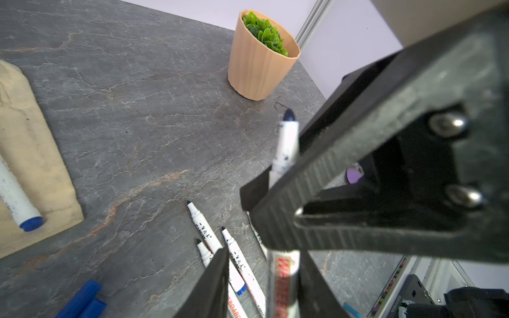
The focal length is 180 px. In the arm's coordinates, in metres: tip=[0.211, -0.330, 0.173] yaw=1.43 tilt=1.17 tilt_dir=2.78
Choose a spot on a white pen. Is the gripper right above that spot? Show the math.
White pen: at (239, 260)
Where the gripper would land: (256, 259)
Error right in the image ≈ 0.048 m, ignoring height (the point only appears left of the landing spot because of the viewpoint)
Error up in the image ≈ 0.023 m
Image right, in the arm's axes = (cos(yaw), sin(yaw)) = (cos(1.43), sin(1.43)) = (0.140, 0.990)
Image up, in the arm's axes = (-sin(yaw), cos(yaw)) = (-0.990, 0.140)
Move = error right × image right + error up × image up = 0.048 × (0.140, 0.990) + 0.023 × (-0.990, 0.140) = (-0.016, 0.051) m
New position = tip + move = (0.211, -0.330) + (-0.016, 0.051) = (0.195, -0.279) m
Length of the move = √((-0.016)² + 0.051²) = 0.053 m
Lined up (within 0.02 m)? 0.053 ≥ 0.02, so no
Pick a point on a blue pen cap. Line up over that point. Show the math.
Blue pen cap: at (96, 304)
Where the gripper would land: (256, 259)
Error right in the image ≈ -0.085 m
Error up in the image ≈ -0.016 m
Image right, in the arm's axes = (cos(yaw), sin(yaw)) = (cos(1.43), sin(1.43)) = (0.140, 0.990)
Image up, in the arm's axes = (-sin(yaw), cos(yaw)) = (-0.990, 0.140)
Move = error right × image right + error up × image up = -0.085 × (0.140, 0.990) + (-0.016) × (-0.990, 0.140) = (0.004, -0.086) m
New position = tip + move = (0.211, -0.330) + (0.004, -0.086) = (0.215, -0.416) m
Length of the move = √(0.004² + (-0.086)²) = 0.086 m
Lined up already (within 0.02 m)? 0.086 ≥ 0.02, so no
